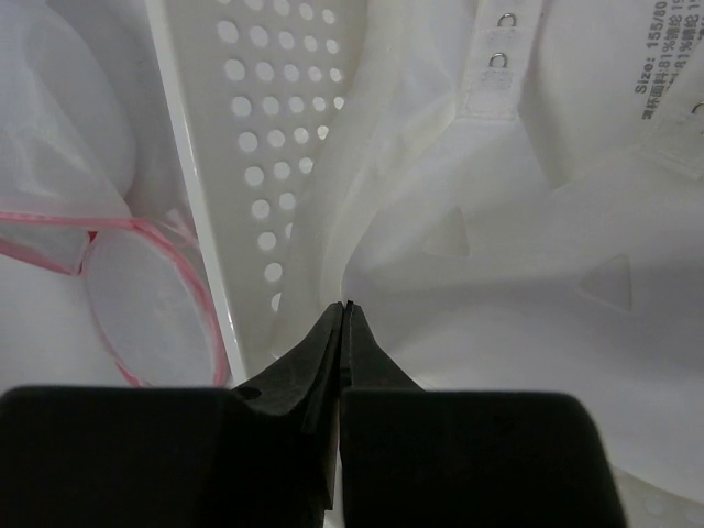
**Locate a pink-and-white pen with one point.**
no pink-and-white pen in view

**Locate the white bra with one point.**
[528, 253]

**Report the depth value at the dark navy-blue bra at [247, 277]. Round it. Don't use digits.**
no dark navy-blue bra in view

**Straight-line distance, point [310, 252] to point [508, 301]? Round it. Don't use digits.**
three inches

